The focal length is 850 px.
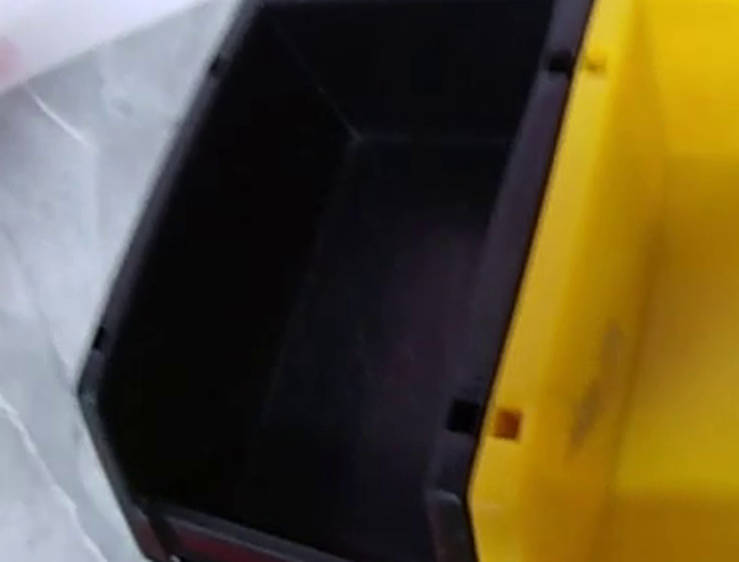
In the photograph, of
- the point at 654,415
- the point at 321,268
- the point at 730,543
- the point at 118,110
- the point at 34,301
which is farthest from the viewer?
the point at 118,110

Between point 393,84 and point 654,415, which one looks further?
point 393,84

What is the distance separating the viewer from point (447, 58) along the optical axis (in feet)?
0.829

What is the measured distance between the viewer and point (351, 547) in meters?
0.250

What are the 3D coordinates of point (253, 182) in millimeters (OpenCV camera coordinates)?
(-38, -31, 269)

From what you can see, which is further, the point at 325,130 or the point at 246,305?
the point at 325,130

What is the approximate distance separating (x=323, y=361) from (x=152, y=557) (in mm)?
88

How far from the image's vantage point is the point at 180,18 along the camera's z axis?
40.7 cm

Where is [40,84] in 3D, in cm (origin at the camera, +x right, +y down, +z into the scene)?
(-19.3, -10.5, 44.3)

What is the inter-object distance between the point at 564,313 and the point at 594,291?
2.1 cm

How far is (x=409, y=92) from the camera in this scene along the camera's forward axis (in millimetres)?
278

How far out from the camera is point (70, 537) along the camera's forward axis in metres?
0.303

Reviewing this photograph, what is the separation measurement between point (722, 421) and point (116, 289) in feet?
0.566

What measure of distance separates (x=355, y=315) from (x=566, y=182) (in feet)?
0.386

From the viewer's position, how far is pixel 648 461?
0.220 m

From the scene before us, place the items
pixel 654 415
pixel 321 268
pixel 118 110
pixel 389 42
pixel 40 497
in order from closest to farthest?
pixel 654 415 → pixel 389 42 → pixel 321 268 → pixel 40 497 → pixel 118 110

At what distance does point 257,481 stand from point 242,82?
127 mm

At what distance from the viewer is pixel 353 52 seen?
0.267 metres

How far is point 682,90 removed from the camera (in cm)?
22.3

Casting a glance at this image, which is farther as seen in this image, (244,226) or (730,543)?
(244,226)

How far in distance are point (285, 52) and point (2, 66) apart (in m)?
0.262

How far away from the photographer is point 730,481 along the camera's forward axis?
0.208 meters

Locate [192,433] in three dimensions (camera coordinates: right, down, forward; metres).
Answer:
(-0.056, 0.047, 0.254)
